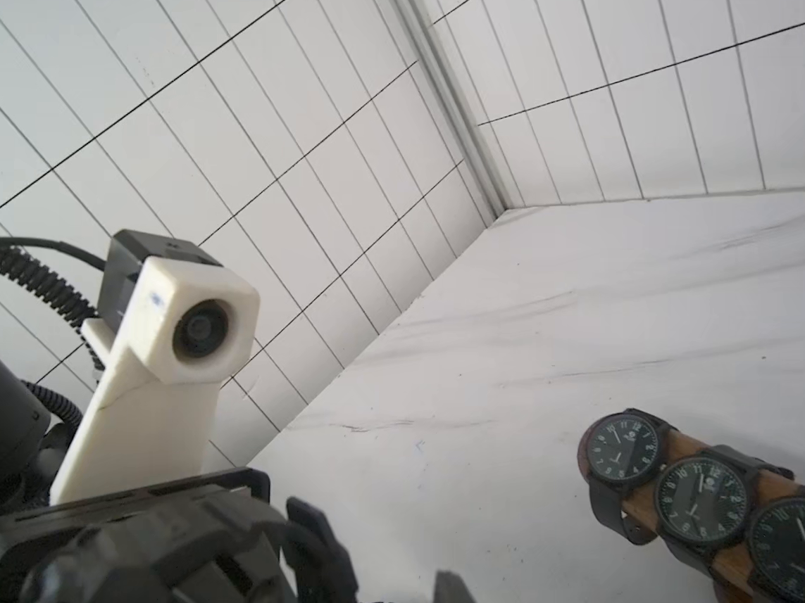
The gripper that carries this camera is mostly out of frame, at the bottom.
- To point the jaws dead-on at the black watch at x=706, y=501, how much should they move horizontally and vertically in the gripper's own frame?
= right 16.6cm, then down 8.1cm
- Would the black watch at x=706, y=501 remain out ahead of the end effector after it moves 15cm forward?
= no
